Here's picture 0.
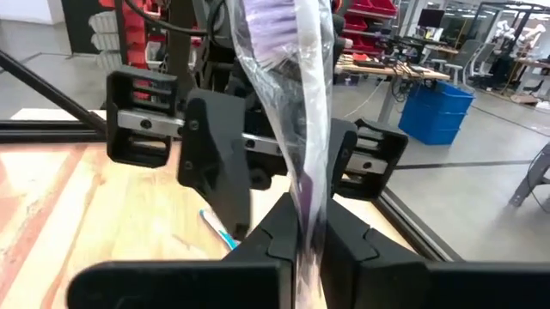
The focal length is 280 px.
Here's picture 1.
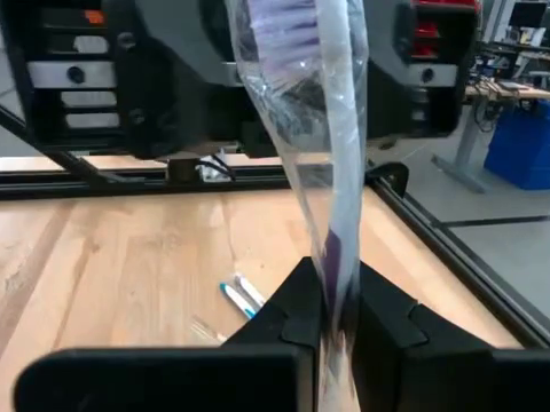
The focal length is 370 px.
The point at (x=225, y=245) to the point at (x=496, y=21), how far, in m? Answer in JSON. {"result_m": 5.879}
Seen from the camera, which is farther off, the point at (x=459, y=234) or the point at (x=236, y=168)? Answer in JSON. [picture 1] {"result": "point at (x=459, y=234)"}
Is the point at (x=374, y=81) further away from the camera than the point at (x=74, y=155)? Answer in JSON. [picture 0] {"result": true}
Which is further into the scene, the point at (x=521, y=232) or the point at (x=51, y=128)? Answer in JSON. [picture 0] {"result": "point at (x=521, y=232)"}
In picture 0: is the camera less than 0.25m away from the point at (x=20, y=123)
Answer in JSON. {"result": false}
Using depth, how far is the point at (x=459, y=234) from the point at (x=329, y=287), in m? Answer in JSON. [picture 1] {"result_m": 2.436}
